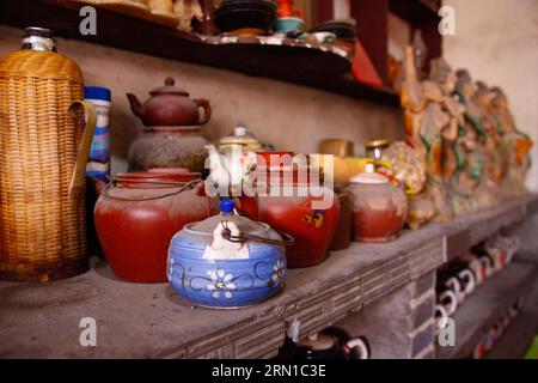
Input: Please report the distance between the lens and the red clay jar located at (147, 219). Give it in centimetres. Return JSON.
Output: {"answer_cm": 98.6}
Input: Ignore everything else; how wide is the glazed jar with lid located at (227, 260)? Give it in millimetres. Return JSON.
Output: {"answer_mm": 154}
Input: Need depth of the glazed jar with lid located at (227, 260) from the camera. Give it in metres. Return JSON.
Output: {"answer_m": 0.877}
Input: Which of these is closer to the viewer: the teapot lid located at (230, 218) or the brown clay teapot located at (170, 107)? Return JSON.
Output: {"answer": "teapot lid"}
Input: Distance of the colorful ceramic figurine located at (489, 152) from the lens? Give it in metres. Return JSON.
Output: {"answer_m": 2.166}
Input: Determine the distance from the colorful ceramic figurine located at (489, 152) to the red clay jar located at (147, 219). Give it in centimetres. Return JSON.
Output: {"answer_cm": 148.5}
